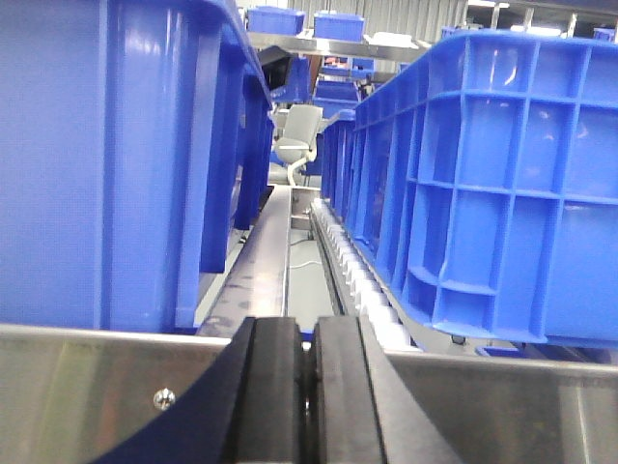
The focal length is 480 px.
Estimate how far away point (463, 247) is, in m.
0.256
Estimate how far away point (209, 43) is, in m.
0.232
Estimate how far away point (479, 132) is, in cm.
24.6
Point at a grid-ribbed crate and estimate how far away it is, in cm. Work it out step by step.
Pixel: (502, 193)
Edges: (470, 31), (470, 336)
Size in the image = 336 − 31 = 305 px
Physical size ≈ 15.5 cm
Depth = focal length × physical size / size in the image = 480 × 15.5 / 305 = 24.4 cm
